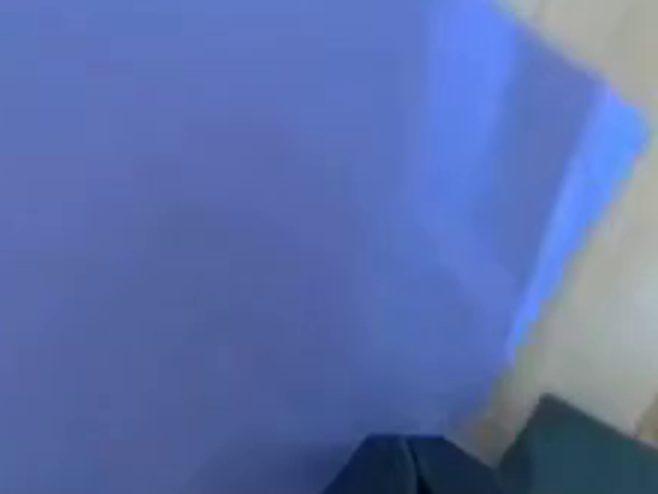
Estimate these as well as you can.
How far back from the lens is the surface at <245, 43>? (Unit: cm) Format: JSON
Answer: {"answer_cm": 11}
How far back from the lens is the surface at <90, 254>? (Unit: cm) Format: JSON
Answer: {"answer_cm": 11}
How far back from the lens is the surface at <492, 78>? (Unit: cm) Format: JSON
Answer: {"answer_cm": 11}
